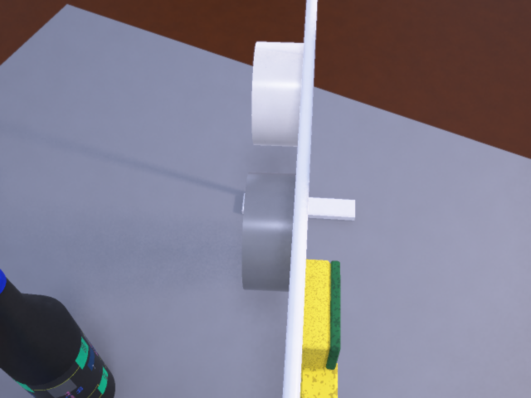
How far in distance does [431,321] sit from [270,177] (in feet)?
1.14

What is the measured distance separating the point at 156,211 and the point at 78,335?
11.76 inches

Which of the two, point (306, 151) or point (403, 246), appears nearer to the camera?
point (306, 151)

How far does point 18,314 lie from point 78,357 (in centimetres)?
10.1

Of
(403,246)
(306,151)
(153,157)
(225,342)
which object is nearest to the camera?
(306,151)

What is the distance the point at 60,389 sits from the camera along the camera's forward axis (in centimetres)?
57.1

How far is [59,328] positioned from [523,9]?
2375mm

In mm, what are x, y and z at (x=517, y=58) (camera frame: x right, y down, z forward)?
(948, -529, 2189)

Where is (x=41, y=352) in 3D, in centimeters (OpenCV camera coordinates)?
(-19.8, 13.6, 51.5)

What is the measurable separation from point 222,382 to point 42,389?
0.712 feet

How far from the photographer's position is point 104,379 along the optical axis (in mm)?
647

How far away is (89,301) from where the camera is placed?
760mm

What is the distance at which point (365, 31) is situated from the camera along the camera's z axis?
2.29 metres

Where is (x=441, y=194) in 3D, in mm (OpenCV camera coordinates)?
(258, -7, 851)

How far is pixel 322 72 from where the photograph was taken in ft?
7.08

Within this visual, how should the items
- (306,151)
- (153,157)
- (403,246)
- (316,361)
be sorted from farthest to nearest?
1. (153,157)
2. (403,246)
3. (306,151)
4. (316,361)

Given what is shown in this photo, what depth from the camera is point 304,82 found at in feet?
1.45

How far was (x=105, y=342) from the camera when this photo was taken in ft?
2.38

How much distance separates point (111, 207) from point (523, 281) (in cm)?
57.8

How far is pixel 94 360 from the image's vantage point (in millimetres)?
615

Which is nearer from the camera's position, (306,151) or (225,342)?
(306,151)

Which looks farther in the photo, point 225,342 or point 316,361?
point 225,342

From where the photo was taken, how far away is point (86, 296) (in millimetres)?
764
